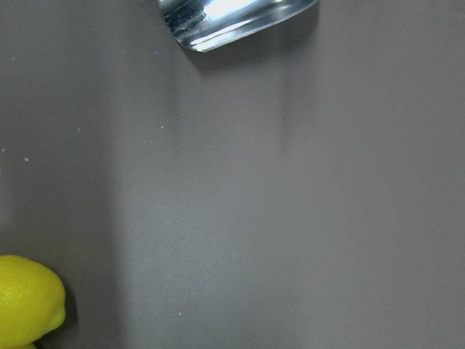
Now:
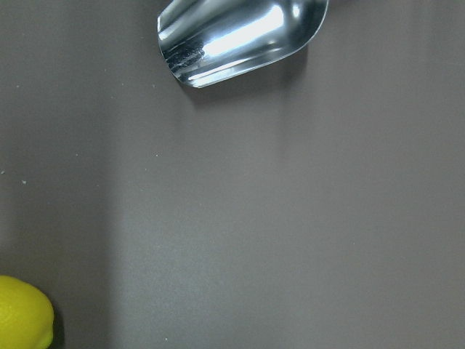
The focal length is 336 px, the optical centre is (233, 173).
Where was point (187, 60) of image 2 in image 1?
[190, 23]
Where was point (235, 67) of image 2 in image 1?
[239, 28]
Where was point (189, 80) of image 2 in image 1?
[193, 44]
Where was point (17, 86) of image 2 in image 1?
[13, 58]
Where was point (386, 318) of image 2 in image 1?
[401, 287]
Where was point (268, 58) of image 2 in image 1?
[276, 17]
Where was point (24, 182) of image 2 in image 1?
[26, 159]
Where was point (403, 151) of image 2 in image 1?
[420, 115]
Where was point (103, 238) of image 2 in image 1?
[111, 214]
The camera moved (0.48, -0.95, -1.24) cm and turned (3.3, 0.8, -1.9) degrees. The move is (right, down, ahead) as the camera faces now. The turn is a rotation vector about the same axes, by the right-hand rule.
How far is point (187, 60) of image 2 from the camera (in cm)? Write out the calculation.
Same point in image 1: (190, 23)
Lens distortion: small
With the camera's turn undone = (190, 23) rotated by (-3.3, -0.8, 1.9) degrees = (191, 44)
Parallax in y = 44 - 60 = -16 px
Pixels from centre = 44 - 173 = -129 px
Depth = (focal length * move down - pixels from centre * move ahead) / parallax = (336 * (-0.95) - (-129) * (-1.24)) / (-16) = (-319.2 - 159.96) / (-16) = -479.16 / (-16) = 29.9 cm
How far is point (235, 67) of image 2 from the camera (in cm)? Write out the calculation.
Same point in image 1: (239, 28)
Lens distortion: small
With the camera's turn undone = (239, 28) rotated by (-3.3, -0.8, 1.9) degrees = (239, 51)
Parallax in y = 51 - 67 = -16 px
Pixels from centre = 51 - 173 = -122 px
Depth = (focal length * move down - pixels from centre * move ahead) / parallax = (336 * (-0.95) - (-122) * (-1.24)) / (-16) = (-319.2 - 151.28) / (-16) = -470.48 / (-16) = 29.4 cm
